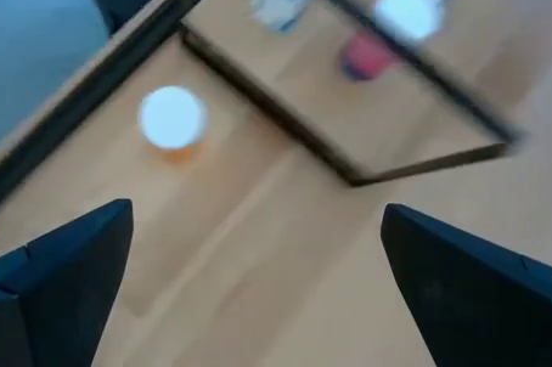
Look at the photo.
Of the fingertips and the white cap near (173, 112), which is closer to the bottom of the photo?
The fingertips are closer to the bottom edge than the white cap near (173, 112).

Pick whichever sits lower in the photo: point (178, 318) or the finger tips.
Point (178, 318) is lower in the photo.

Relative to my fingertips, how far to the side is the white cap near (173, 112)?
Around 0.05 m to the left.

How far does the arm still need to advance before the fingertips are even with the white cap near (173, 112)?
0.17 m from the fingertips.

